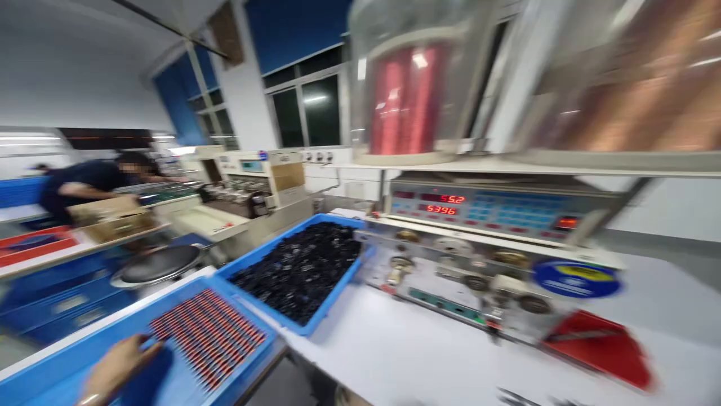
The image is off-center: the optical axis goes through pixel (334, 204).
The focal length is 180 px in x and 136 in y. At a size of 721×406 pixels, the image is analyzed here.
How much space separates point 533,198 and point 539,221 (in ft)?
0.165

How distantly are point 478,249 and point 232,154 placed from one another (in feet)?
4.908

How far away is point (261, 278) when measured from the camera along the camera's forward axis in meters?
0.563

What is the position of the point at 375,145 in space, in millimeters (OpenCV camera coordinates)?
(90, -172, 385)

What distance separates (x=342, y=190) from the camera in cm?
191.6

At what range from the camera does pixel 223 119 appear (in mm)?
3873

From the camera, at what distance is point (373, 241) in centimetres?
37.5

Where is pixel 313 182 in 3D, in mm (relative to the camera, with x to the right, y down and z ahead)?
(-237, -344, 2005)

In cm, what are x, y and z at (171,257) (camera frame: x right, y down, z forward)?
(-83.7, 35.8, 90.2)

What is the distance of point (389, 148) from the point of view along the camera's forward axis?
38.2cm

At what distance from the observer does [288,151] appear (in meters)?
1.227

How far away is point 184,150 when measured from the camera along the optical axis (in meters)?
1.955

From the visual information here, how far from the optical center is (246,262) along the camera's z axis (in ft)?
2.042

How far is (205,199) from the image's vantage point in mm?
1493
